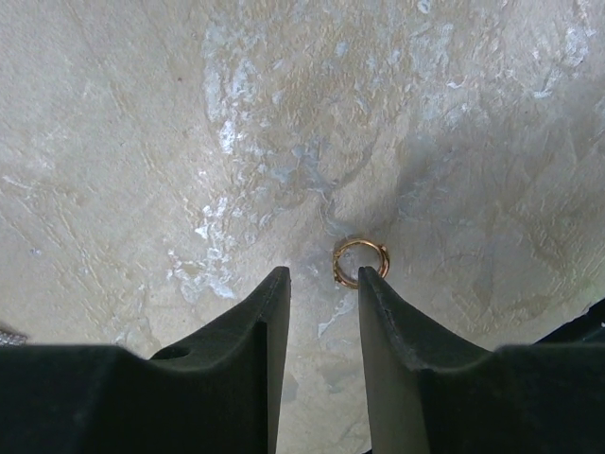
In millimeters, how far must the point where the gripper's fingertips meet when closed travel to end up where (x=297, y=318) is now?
32

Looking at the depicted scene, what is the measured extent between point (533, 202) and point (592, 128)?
0.097 ft

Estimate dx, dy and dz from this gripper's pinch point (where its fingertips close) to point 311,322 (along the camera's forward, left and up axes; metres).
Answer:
(0.023, 0.004, -0.022)

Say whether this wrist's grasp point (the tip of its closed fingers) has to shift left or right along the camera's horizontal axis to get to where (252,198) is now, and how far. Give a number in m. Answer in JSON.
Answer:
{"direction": "left", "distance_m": 0.026}

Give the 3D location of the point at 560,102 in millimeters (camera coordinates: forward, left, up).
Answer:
(125, -82, 40)

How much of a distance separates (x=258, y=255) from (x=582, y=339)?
136 mm

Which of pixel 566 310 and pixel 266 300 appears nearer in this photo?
pixel 266 300

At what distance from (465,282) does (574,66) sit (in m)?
0.08

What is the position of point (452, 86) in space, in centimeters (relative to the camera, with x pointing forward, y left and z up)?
(12.7, -4.7, 4.4)

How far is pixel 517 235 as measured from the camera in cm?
14.6

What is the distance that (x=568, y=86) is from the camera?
123 mm

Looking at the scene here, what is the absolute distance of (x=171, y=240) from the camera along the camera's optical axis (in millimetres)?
162

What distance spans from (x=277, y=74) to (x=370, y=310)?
79mm

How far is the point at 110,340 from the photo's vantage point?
0.19 m

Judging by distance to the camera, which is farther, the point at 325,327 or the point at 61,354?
the point at 325,327

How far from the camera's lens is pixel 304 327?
173 mm

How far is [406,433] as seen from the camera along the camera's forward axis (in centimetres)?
6.2

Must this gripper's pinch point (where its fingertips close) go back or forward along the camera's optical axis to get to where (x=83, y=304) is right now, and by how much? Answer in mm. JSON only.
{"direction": "forward", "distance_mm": 31}

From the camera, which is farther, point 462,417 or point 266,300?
point 266,300

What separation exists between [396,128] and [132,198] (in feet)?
0.32

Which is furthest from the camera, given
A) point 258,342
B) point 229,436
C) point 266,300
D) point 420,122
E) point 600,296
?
point 600,296

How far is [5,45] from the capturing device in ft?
0.45

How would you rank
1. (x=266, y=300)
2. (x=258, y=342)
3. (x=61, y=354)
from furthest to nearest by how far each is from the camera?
(x=266, y=300) → (x=258, y=342) → (x=61, y=354)

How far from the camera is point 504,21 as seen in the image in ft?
0.39

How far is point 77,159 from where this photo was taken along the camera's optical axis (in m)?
0.15

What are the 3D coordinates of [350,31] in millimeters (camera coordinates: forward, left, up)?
(124, -15, 59)
